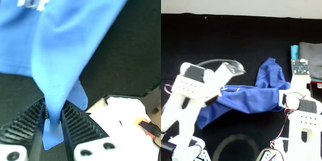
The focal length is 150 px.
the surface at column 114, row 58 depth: 23.8 cm.
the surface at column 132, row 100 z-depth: 29.0 cm.
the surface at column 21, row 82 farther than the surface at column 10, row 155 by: 15.9 cm.
